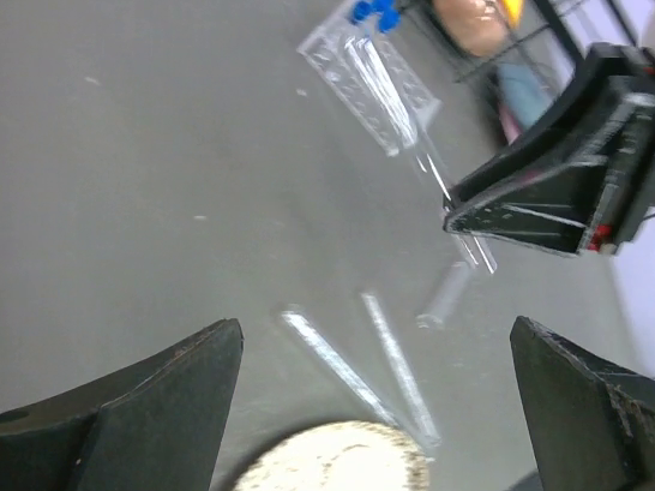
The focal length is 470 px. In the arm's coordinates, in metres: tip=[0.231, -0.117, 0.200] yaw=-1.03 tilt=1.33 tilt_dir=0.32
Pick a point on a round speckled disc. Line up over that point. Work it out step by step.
Round speckled disc: pixel (342, 490)
Where the gripper would land: (170, 386)
Gap right in the image: about 0.132 m
Gap up in the image: about -0.063 m
Image right, in the arm's axes = (cos(yaw), sin(yaw)) = (cos(-1.03), sin(-1.03)) = (0.515, -0.857)
Image up, in the arm's axes = (-sin(yaw), cos(yaw)) = (0.857, 0.515)
Move = gap right * image right + gap up * image up = 0.132 * (0.515, -0.857) + (-0.063) * (0.857, 0.515) = (0.014, -0.146) m
Goal = tip + move = (0.231, -0.117) + (0.014, -0.146) = (0.245, -0.263) m
Distance to move = sqrt(0.014^2 + (-0.146)^2) = 0.147 m
Lined up before moving (within 0.02 m)? 0.147 >= 0.02, so no
